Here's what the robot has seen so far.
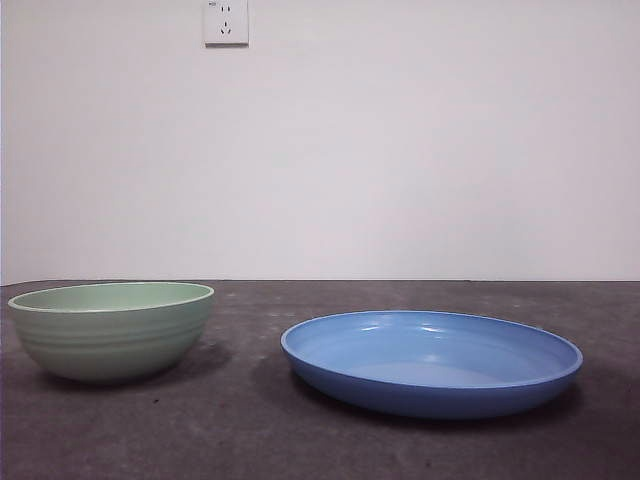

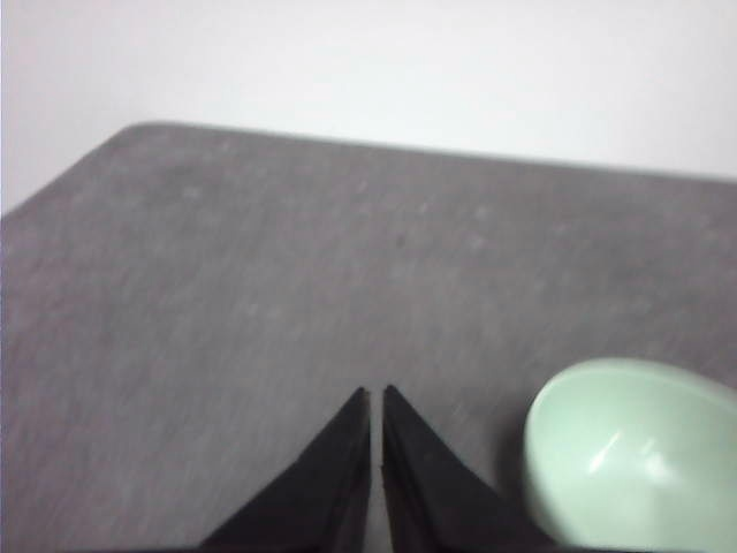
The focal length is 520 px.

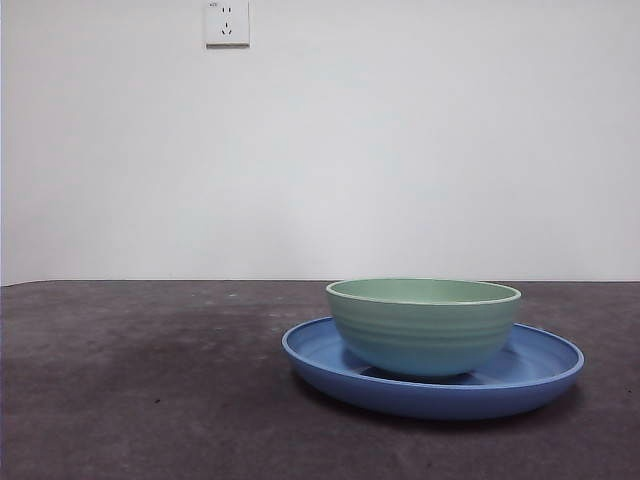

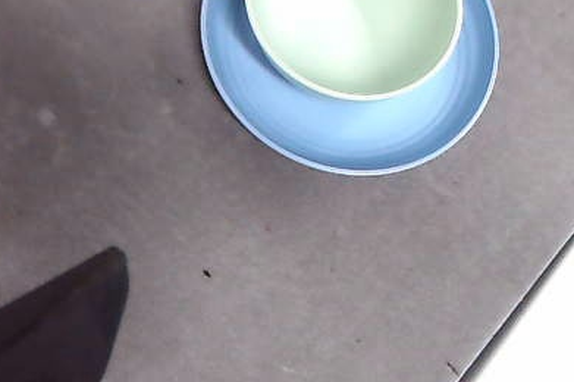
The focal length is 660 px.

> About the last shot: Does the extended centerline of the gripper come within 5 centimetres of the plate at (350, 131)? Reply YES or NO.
NO
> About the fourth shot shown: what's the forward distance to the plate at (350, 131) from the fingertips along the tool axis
30.2 centimetres
